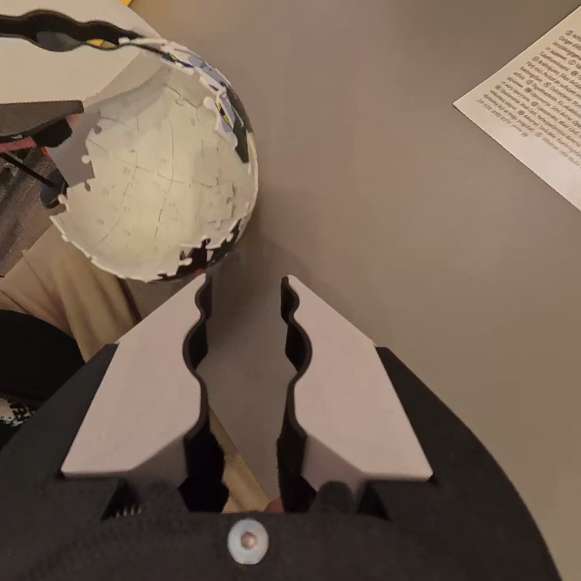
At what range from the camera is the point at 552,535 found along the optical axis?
0.456 feet

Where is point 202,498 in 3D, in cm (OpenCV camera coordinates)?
(-5.4, 12.4, 18.5)

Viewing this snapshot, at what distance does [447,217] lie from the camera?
19.4 cm

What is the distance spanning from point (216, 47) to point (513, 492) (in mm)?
388

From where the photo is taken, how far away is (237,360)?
0.216 m

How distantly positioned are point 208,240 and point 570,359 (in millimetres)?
180

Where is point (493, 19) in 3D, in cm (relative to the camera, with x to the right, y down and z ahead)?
(11.1, -15.2, 21.9)

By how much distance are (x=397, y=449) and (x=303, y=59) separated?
0.955 ft

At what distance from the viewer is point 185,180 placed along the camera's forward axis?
0.232m

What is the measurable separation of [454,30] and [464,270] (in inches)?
6.00

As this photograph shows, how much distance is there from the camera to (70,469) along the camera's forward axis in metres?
0.055

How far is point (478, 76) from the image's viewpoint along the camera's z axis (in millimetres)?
211

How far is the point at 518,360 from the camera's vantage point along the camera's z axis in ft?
0.530

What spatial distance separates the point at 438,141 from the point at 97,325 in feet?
0.986

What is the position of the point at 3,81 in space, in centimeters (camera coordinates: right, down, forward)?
(-13.6, -9.8, 14.7)

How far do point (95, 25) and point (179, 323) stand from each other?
0.172m

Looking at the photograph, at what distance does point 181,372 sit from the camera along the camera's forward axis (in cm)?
8.0

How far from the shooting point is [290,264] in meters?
0.223
